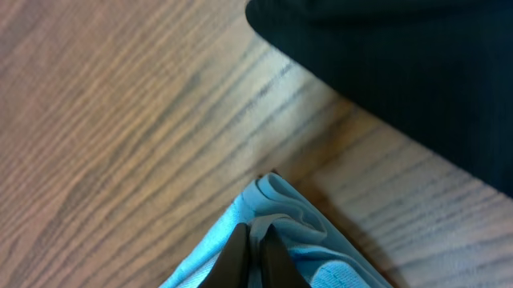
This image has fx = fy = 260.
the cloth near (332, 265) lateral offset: Right 32 millimeters.
